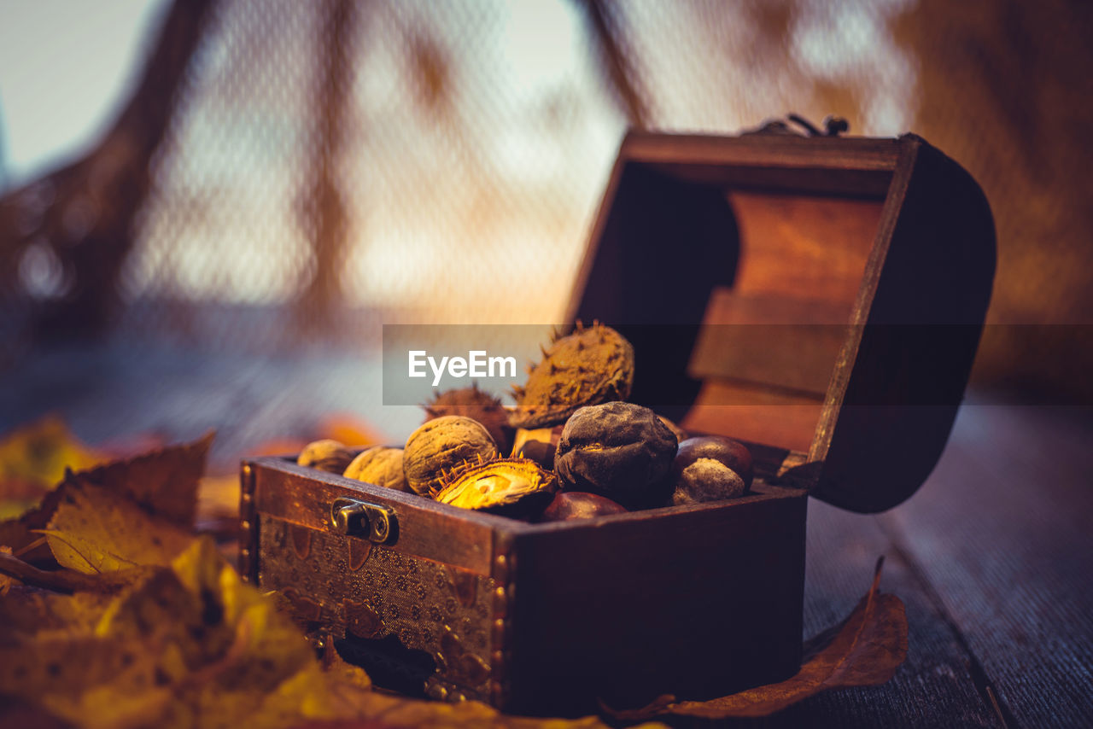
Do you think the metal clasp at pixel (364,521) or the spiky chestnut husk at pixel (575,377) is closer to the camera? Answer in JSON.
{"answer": "metal clasp"}
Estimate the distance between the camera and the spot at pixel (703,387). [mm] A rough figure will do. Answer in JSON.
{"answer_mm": 502}
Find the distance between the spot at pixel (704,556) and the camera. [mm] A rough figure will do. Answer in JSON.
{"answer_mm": 289}
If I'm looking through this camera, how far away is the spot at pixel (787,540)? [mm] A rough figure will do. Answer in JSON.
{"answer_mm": 311}
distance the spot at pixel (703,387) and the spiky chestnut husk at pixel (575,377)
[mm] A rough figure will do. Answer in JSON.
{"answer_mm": 175}
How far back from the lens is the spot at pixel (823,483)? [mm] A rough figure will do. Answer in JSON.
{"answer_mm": 328}
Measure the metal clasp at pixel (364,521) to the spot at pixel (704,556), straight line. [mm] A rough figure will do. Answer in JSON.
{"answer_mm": 96}
